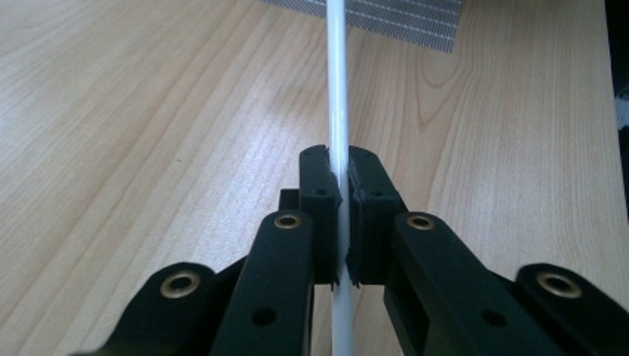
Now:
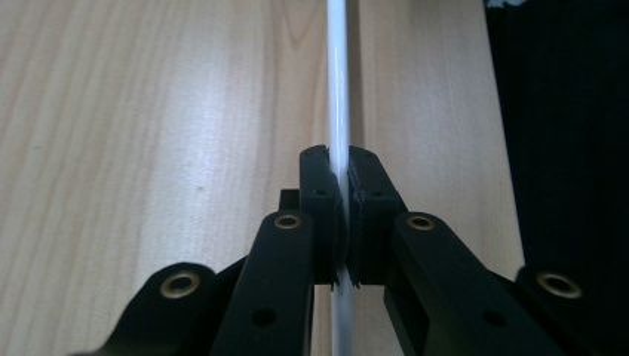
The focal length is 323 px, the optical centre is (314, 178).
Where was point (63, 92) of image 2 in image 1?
[212, 119]
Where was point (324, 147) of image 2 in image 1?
on the gripper
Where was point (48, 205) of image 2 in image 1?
[174, 213]
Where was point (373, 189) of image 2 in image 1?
on the gripper
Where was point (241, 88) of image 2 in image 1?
hidden
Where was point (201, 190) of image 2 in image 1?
hidden
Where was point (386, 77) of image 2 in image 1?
[506, 180]
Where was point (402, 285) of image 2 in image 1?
on the gripper
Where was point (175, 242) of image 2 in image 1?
hidden
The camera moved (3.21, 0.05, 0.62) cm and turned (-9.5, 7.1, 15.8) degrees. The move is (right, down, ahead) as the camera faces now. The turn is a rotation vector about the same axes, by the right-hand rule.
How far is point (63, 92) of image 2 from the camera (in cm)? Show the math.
Match in image 1: (212, 119)
Lens distortion: small
With the camera's turn undone = (212, 119) rotated by (9.5, -7.1, -15.8) degrees = (140, 97)
Disparity in x = 140 - 63 = 77 px
Pixels from centre = 140 - 314 = -174 px
Depth = (focal length * move right - pixels from centre * move ahead) / disparity = (323 * 3.21 - (-174) * 0.62) / 77 = (1036.83 - (-107.88)) / 77 = 1144.71 / 77 = 14.9 cm
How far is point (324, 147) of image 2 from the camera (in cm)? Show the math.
Match in image 1: it moves with the camera, so can't triangulate
Depth by eye ≈ 12.0 cm
